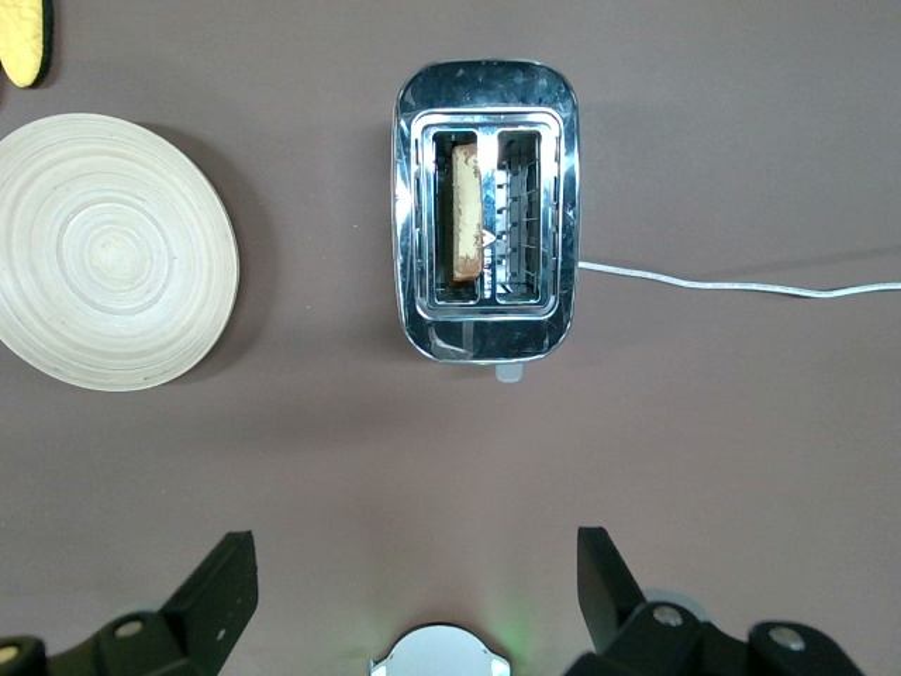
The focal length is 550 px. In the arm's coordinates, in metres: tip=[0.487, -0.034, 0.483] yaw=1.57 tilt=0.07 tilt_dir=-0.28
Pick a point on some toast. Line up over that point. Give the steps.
Toast: pixel (465, 220)
Where the gripper would land: (445, 341)
Offset right in the image ≈ 0.019 m
Offset up in the image ≈ 0.102 m
Image right, in the arm's axes = (cos(yaw), sin(yaw)) = (cos(1.57), sin(1.57)) = (0.001, 1.000)
Image up, in the arm's axes = (-sin(yaw), cos(yaw)) = (-1.000, 0.001)
Move = offset right * image right + offset up * image up = 0.019 * (0.001, 1.000) + 0.102 * (-1.000, 0.001) = (-0.102, 0.019) m
New position = tip + move = (0.487, -0.034) + (-0.102, 0.019) = (0.385, -0.015) m
Distance to move = sqrt((-0.102)^2 + 0.019^2) = 0.104 m
Lined up to begin with (within 0.02 m)? 0.104 >= 0.02, so no
